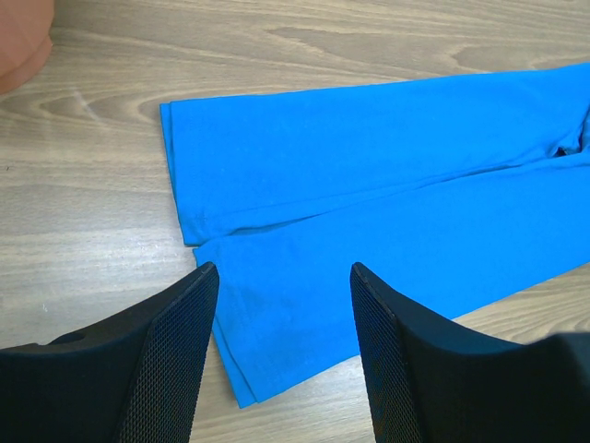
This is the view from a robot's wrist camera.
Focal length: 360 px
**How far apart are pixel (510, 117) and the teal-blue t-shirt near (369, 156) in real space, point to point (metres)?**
I get 0.170 m.

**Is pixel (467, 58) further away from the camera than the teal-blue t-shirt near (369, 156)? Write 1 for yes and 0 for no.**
1

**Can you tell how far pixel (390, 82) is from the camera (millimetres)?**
334 mm.

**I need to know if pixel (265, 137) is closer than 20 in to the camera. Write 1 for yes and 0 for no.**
1

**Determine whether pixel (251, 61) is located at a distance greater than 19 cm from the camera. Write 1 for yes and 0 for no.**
1

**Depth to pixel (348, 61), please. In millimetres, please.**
It's about 324 mm away.

